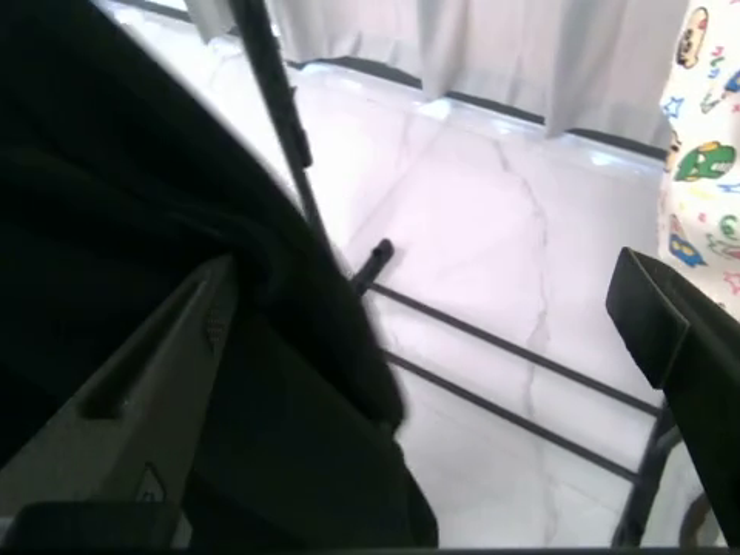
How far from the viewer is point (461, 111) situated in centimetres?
155.1

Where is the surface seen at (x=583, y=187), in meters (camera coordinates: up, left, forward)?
(0.243, -0.577, 1.323)

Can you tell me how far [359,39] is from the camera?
1695mm

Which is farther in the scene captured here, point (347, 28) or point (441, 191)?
point (347, 28)

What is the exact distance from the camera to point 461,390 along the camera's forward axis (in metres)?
1.063

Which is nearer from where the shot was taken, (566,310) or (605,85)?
(566,310)

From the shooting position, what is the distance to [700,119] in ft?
1.450

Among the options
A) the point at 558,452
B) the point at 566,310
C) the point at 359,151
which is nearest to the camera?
the point at 558,452

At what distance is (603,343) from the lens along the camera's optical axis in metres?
1.075

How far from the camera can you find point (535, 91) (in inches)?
55.97

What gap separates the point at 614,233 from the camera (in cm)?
122.7

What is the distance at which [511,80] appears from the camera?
57.21 inches

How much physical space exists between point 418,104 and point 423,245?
22.18 inches

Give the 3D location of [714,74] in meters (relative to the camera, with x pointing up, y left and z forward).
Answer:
(0.181, -0.308, 0.430)

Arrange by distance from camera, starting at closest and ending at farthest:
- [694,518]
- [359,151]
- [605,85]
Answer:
[694,518], [605,85], [359,151]

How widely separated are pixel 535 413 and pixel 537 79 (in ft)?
3.081

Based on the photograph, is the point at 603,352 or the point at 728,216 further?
the point at 603,352

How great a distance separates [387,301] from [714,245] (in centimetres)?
83.3

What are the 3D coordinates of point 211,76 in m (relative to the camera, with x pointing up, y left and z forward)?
(0.733, 0.574, 1.835)

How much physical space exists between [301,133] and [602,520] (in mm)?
863

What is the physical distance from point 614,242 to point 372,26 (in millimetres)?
1042

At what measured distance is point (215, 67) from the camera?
6.119 ft

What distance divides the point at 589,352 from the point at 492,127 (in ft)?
2.491
